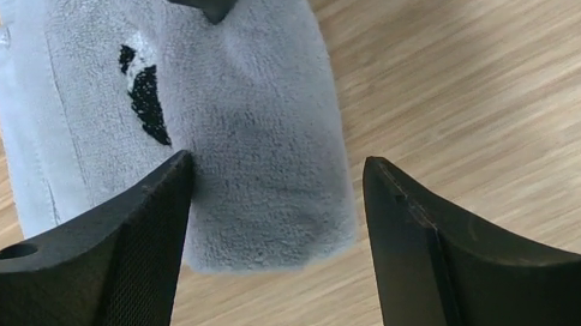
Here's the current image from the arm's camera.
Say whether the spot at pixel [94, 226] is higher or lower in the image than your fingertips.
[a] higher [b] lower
b
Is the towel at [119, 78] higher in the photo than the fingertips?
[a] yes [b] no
a
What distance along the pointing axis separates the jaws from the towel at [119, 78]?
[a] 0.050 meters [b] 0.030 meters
a
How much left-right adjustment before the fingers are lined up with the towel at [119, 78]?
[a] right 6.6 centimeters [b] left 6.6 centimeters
b
